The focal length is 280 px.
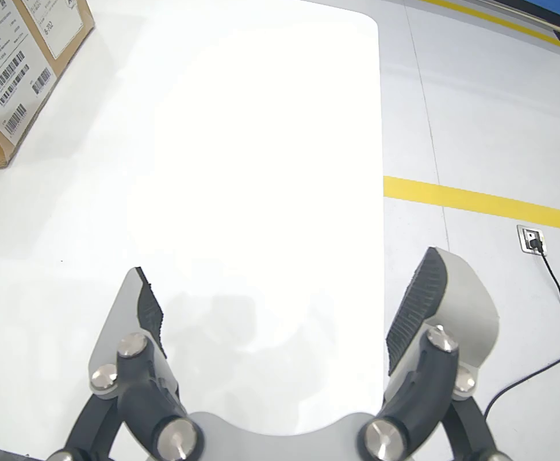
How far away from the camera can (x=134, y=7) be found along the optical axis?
387 millimetres

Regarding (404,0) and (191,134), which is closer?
(191,134)

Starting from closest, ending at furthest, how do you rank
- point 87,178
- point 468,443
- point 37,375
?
point 468,443, point 37,375, point 87,178

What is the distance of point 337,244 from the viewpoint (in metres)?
0.26

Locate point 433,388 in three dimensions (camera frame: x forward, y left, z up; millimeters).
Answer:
(63, -37, -39)

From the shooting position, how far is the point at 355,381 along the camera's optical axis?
20.9cm

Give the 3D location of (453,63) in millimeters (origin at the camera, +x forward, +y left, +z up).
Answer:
(1466, -971, 937)

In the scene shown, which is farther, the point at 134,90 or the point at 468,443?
the point at 134,90

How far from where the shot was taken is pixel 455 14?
168.2 cm

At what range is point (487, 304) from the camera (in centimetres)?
7.7

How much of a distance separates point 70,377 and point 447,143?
4.731 ft

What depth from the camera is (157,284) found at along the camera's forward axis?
23.1cm

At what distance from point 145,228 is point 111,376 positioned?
7.60 inches

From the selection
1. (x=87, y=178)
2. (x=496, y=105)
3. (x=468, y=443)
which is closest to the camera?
(x=468, y=443)

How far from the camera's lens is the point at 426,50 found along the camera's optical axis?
148.0 cm

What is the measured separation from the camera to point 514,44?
1628 millimetres

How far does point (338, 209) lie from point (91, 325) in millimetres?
230

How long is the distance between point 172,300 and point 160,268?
0.03 m

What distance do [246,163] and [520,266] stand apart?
1.14m

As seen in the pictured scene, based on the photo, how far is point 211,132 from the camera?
303 millimetres

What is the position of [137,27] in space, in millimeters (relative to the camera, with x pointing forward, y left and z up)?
(368, 191, 270)

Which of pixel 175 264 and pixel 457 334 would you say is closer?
pixel 457 334

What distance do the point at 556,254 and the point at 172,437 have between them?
4.716ft
